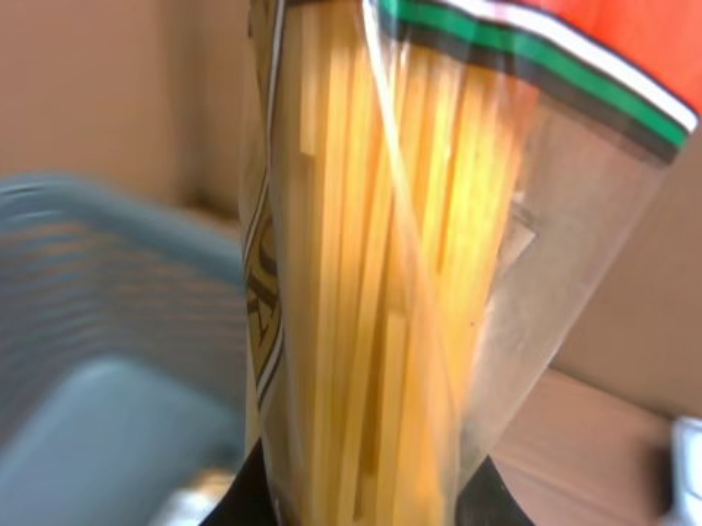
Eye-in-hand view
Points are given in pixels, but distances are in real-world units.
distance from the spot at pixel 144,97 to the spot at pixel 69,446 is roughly forty-four centimetres
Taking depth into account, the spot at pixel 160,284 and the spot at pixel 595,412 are sixty centimetres apart.
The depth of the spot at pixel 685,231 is forty-nine centimetres.
